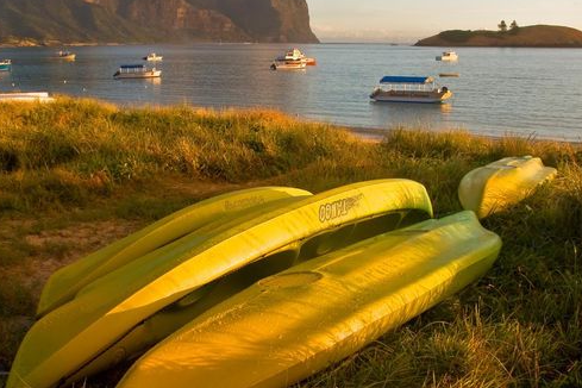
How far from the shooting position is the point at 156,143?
954 cm

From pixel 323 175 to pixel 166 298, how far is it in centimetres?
508

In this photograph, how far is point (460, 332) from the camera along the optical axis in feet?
11.2

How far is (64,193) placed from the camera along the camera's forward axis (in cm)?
747

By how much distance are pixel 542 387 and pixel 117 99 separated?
4615 centimetres

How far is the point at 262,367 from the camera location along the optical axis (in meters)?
2.87

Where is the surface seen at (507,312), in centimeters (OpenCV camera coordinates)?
(138, 75, 393)

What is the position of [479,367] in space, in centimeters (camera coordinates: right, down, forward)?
(92, 84, 303)

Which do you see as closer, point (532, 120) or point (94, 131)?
point (94, 131)

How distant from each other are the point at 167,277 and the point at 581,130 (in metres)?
31.6

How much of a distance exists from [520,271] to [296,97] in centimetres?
4675

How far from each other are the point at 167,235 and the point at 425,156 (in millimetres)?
6054

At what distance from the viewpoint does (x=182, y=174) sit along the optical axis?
29.0 feet

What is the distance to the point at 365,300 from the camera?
134 inches

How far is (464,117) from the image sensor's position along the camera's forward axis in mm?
37708

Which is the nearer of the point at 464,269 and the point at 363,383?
the point at 363,383

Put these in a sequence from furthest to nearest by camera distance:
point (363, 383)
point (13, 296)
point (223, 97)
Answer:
point (223, 97), point (13, 296), point (363, 383)

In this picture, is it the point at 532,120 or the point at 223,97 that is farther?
the point at 223,97

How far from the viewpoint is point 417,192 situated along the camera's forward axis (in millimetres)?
5357

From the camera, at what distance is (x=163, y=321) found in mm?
3406

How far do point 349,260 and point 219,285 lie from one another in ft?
2.75

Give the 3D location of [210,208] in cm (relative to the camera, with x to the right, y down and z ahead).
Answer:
(-66, 12, 487)

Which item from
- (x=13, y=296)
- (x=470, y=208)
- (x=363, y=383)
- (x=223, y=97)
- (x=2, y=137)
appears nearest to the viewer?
(x=363, y=383)
